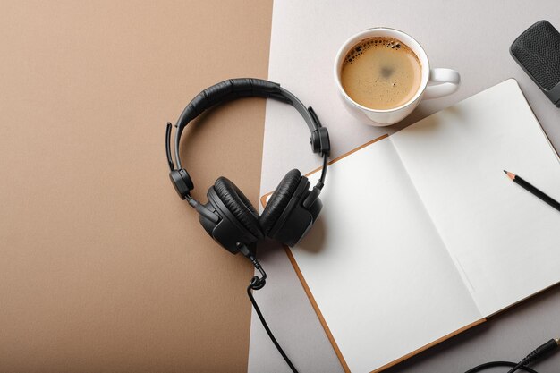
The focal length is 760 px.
**Question:** Compute the real length of the headphone ear cup at (x=279, y=200).
**Answer:** Maybe 68 mm.

**Question:** Determine whether the headphone headband is narrower than 200 mm. Yes or no?
**Answer:** yes

**Question:** Say how far the headphone ear cup at (x=279, y=200) is from the headphone headband at (x=232, y=94).
**Answer:** ~146 mm

**Question:** What's the 3D distance the black headphones at (x=230, y=198) to the white ceramic mug at (x=425, y=90)?
**Answer:** It comes to 221 mm.

**Question:** Check whether the width of the white ceramic mug is under 49 mm. Yes or no?
**Answer:** no

**Question:** will need to grip the black headphones, how wide is it
**Answer:** It's about 158 mm across.

